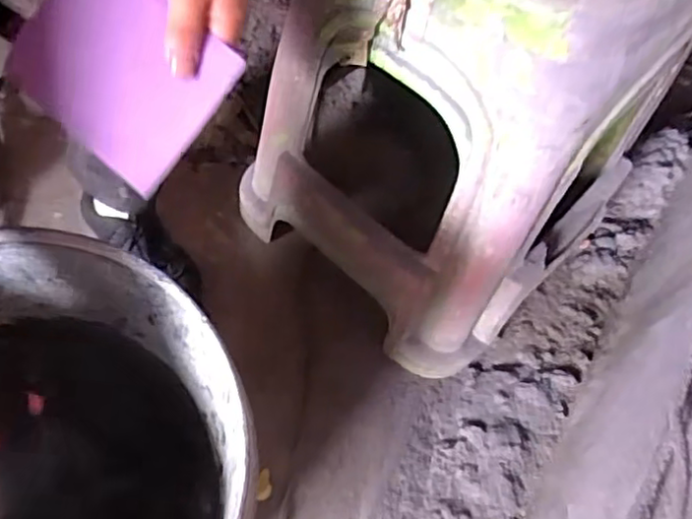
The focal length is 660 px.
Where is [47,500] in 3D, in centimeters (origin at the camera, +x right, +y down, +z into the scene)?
(-23.3, 18.9, 49.2)

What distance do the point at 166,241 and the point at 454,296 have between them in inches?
14.03

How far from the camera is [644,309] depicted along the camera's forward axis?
2.729 feet

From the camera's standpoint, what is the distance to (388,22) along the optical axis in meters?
0.547

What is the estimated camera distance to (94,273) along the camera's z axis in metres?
0.470

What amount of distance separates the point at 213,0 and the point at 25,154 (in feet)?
2.107

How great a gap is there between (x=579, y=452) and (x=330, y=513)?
0.877 feet

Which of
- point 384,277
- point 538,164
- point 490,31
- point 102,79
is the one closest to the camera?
point 102,79

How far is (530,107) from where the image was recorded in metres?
0.533

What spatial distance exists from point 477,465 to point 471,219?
30.6cm

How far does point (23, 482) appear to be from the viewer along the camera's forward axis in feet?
1.596

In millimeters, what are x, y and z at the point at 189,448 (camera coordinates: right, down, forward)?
(-134, 161, 553)

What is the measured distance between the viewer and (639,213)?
1027 mm

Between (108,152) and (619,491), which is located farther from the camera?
(619,491)

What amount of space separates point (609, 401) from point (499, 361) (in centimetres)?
17.4

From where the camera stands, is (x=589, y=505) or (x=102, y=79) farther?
(x=589, y=505)

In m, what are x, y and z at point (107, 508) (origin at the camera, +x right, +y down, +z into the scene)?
(-0.191, 0.199, 0.510)

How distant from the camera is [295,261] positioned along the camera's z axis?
93.7 cm

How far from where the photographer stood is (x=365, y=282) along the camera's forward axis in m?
0.800

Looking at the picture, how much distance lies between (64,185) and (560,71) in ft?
2.221

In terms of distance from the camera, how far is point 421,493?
772 mm

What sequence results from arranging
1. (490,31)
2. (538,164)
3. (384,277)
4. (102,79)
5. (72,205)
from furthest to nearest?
(72,205), (384,277), (538,164), (490,31), (102,79)
